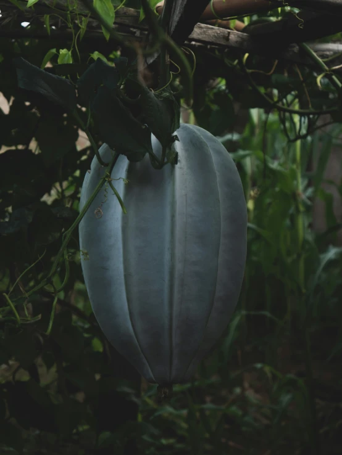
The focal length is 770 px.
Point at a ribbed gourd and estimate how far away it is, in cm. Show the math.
Location: (166, 253)
Edge pixels: (153, 381), (183, 124)
Span in the image = sqrt((183 - 153)**2 + (381 - 124)**2) = 259 px
True span ~ 28.4 cm
Depth = focal length * true span / span in the image = 770 * 28.4 / 259 = 84.4 cm
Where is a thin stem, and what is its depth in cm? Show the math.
Location: (73, 225)
Edge pixels: (28, 296), (118, 154)
Span in the image = sqrt((118 - 28)**2 + (296 - 154)**2) = 168 px
True span ~ 19.1 cm
Depth = focal length * true span / span in the image = 770 * 19.1 / 168 = 87.5 cm
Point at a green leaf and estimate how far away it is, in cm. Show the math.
Location: (120, 126)
Edge pixels: (97, 60), (142, 158)
Span in the image = sqrt((142 - 97)**2 + (158 - 60)**2) = 108 px
True span ~ 11.3 cm
Depth = focal length * true span / span in the image = 770 * 11.3 / 108 = 80.6 cm
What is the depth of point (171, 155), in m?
0.83
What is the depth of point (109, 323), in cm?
85.7
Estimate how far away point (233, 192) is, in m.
0.88
